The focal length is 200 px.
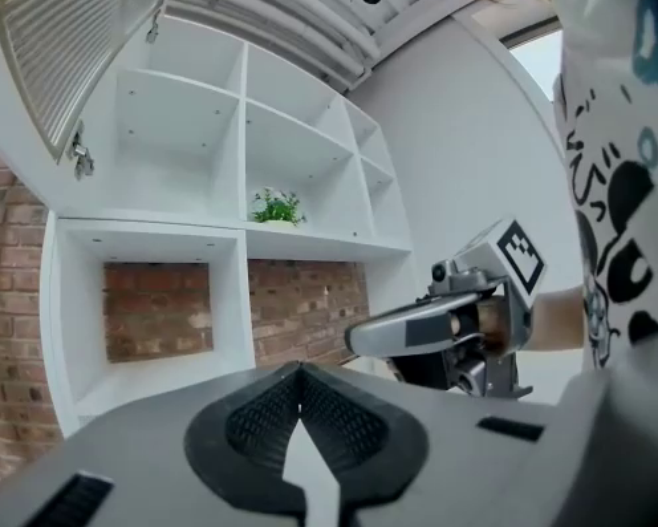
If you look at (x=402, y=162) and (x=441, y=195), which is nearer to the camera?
(x=441, y=195)

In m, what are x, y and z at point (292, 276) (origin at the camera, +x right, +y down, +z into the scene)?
(-0.136, 0.050, 0.740)

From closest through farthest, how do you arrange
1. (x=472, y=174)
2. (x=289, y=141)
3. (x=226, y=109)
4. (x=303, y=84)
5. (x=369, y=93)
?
(x=226, y=109) < (x=289, y=141) < (x=303, y=84) < (x=472, y=174) < (x=369, y=93)

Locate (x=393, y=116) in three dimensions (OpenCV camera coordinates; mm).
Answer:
(466, -994, 1181)

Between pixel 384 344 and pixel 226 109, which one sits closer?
pixel 384 344

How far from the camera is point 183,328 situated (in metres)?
0.446

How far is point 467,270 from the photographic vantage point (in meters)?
0.177

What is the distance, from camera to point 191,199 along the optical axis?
0.450 metres

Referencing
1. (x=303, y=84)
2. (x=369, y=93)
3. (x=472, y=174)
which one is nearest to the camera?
(x=303, y=84)

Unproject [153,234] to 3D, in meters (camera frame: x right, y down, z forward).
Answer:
(-0.243, -0.042, 0.215)

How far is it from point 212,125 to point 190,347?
601 mm

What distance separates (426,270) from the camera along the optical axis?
3.558 ft

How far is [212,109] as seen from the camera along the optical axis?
1.147 feet

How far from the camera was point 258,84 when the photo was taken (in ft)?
1.826

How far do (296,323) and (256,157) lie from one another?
0.596m

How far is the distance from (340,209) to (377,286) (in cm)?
42.4

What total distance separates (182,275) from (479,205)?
1.276 metres

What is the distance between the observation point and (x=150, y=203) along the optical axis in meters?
0.371

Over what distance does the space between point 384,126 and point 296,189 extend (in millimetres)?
979

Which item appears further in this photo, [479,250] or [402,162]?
[402,162]

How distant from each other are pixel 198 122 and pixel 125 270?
425 millimetres

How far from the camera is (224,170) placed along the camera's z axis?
1.230ft

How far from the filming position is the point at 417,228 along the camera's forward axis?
1120 millimetres
